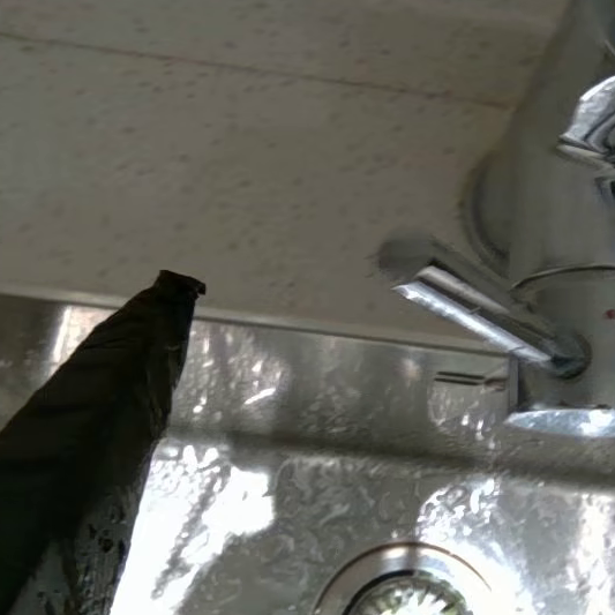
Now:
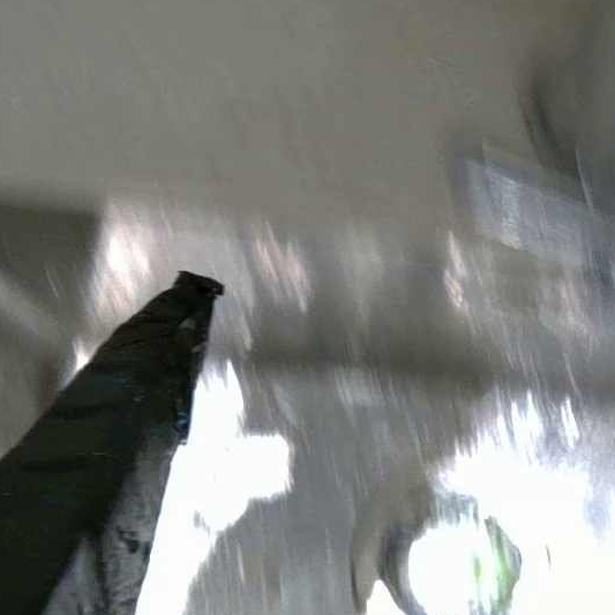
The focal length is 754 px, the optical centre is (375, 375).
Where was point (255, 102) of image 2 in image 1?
[205, 204]
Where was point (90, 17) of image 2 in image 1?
[44, 118]
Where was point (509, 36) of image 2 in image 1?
[456, 145]
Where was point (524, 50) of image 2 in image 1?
[470, 158]
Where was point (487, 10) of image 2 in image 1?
[435, 120]
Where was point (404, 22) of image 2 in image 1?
[354, 129]
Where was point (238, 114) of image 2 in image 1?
[188, 216]
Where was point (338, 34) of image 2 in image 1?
[289, 139]
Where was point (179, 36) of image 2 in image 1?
[132, 138]
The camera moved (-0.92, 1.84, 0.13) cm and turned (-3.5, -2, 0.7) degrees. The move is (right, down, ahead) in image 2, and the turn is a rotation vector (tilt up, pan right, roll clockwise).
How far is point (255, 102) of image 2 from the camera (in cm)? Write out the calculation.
In image 1: (205, 204)
Lens distortion: small
With the camera's turn undone = (205, 204) rotated by (3.5, 2, -0.7) degrees = (228, 158)
Parallax in y = 158 − 102 = 56 px
Pixels from centre = 158 − 375 = -217 px
Depth = (focal length × move down − pixels from centre × move ahead) / parallax = (754 × 1.84 − (-217) × 0.13) / 56 = (1387.36 − (-28.21)) / 56 = 1415.57 / 56 = 25.3 cm
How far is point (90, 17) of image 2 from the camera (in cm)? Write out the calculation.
In image 1: (44, 118)
Lens distortion: small
With the camera's turn undone = (44, 118) rotated by (3.5, 2, -0.7) degrees = (64, 74)
Parallax in y = 74 − 17 = 57 px
Pixels from centre = 74 − 375 = -301 px
Depth = (focal length × move down − pixels from centre × move ahead) / parallax = (754 × 1.84 − (-301) × 0.13) / 57 = (1387.36 − (-39.13)) / 57 = 1426.49 / 57 = 25.0 cm
